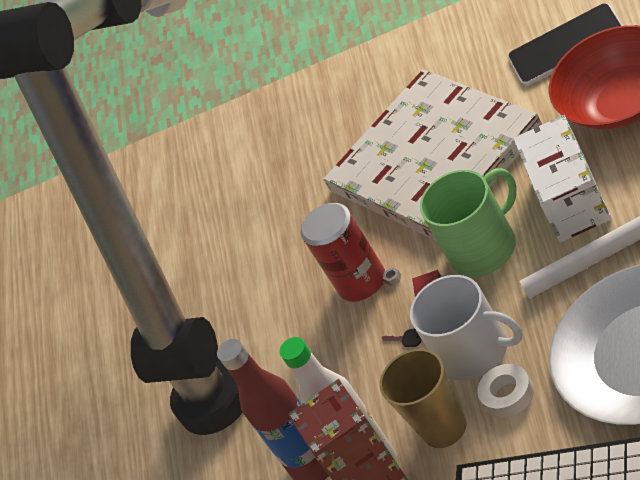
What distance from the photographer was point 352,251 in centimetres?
247.4

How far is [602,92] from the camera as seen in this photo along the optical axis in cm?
258.8

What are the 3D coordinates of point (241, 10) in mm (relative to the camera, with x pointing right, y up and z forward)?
(-176, 515, 4584)

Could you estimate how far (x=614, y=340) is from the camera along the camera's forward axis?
232.7cm

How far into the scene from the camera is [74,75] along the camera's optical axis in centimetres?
468.5

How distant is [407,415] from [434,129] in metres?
0.495

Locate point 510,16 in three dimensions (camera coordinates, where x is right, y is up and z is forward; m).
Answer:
(0.257, 0.302, 2.758)

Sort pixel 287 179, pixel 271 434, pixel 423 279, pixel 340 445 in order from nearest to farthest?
pixel 340 445 → pixel 271 434 → pixel 423 279 → pixel 287 179

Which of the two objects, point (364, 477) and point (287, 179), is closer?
point (364, 477)

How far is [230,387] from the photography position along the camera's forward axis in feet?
8.146

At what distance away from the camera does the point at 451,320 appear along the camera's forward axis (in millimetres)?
2428

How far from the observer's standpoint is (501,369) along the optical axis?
7.704ft

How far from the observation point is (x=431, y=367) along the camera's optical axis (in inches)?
91.16

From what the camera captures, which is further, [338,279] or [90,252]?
[90,252]

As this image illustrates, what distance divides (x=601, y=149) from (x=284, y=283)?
435mm

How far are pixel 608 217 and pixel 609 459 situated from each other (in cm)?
35.5

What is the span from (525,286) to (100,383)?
0.585 m
